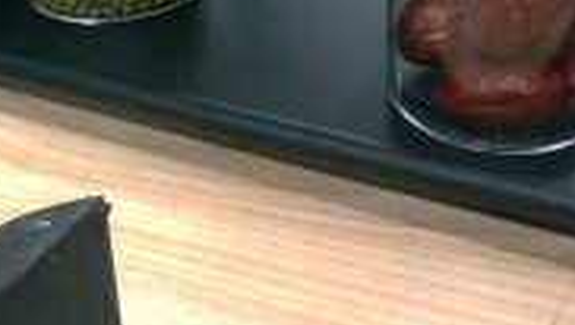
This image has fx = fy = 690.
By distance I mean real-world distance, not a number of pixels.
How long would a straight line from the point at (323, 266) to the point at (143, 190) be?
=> approx 53 millimeters
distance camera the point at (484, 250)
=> It's 156 millimeters away.
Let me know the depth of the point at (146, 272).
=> 161 millimeters or so.
